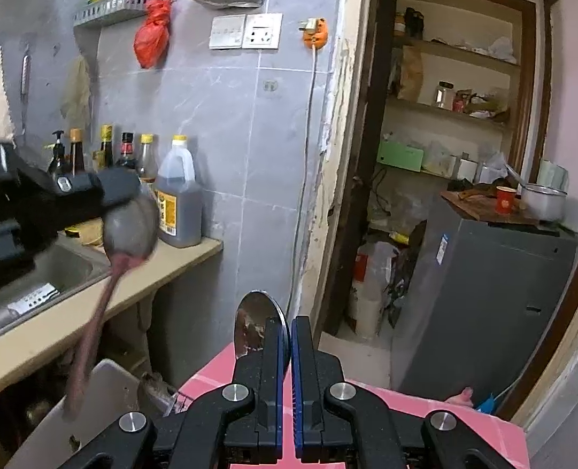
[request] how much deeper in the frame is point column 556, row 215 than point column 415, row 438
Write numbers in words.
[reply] Eighty-five centimetres
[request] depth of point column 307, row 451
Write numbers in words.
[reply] Six centimetres
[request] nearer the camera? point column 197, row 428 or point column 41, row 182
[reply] Point column 197, row 428
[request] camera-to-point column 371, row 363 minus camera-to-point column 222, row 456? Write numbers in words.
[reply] One hundred forty-six centimetres
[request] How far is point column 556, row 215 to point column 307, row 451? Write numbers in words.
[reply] One hundred thirty centimetres
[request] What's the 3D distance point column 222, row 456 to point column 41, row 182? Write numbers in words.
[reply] Eleven centimetres
